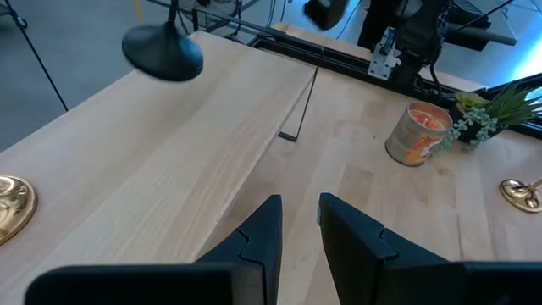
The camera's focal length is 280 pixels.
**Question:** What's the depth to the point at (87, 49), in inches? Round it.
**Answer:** 82

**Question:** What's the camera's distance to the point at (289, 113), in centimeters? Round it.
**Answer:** 32

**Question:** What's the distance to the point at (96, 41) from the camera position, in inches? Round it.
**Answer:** 86

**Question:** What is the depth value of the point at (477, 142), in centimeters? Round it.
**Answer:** 52

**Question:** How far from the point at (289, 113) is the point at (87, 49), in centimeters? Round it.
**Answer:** 240

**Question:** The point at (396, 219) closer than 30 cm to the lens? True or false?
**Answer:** False

